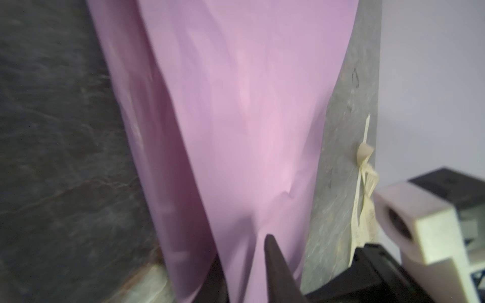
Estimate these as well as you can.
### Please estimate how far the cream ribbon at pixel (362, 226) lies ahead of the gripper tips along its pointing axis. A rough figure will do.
8 in

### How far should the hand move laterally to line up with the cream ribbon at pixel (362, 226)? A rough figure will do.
right 11 in

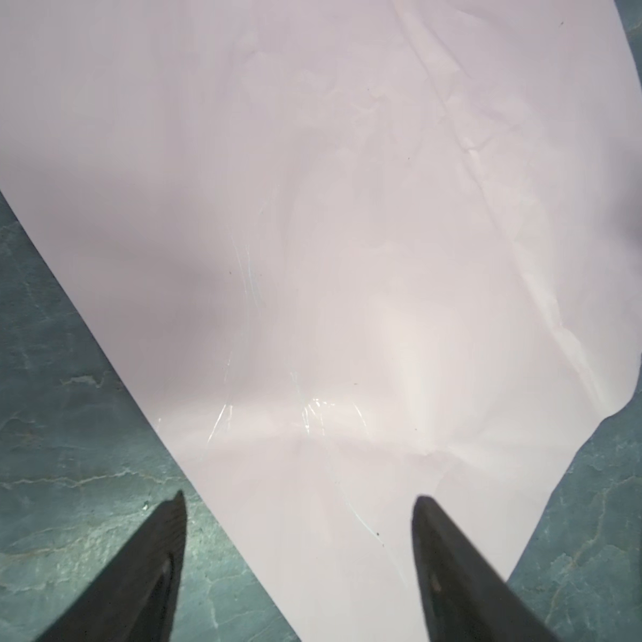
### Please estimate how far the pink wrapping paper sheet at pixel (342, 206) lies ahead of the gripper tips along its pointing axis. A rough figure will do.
6 in

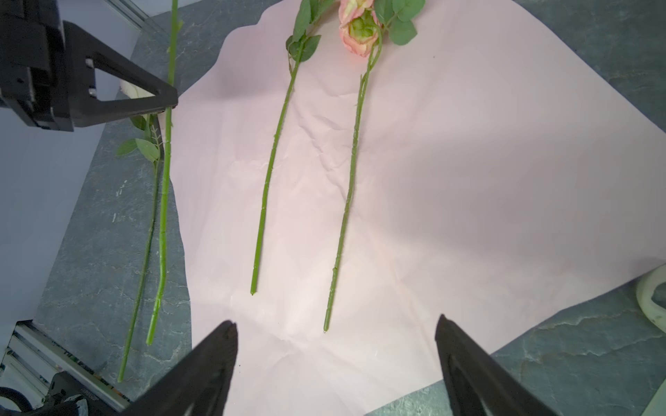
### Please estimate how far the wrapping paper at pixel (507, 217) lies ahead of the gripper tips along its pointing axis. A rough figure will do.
5 in

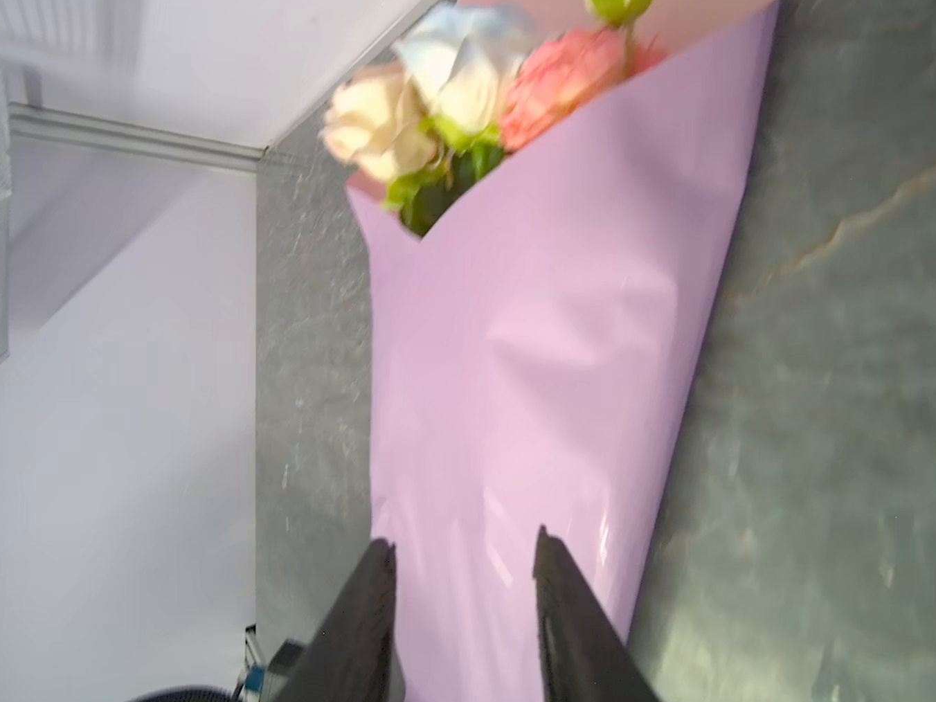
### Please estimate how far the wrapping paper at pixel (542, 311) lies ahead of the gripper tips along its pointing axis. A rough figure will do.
4 in

